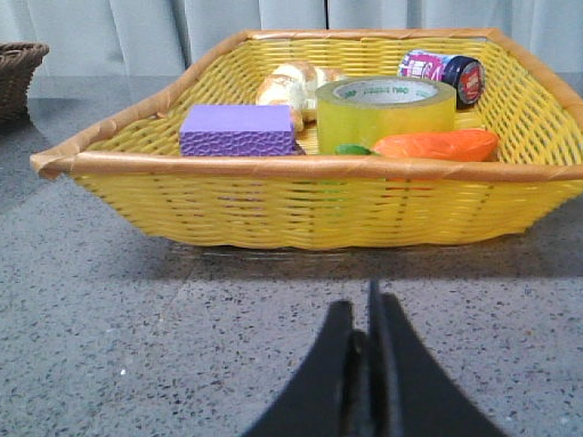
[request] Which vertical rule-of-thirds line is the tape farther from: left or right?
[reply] Left.
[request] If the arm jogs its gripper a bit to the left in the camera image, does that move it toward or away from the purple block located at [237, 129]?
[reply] Toward.
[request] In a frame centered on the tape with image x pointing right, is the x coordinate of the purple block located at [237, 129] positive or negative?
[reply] Negative.
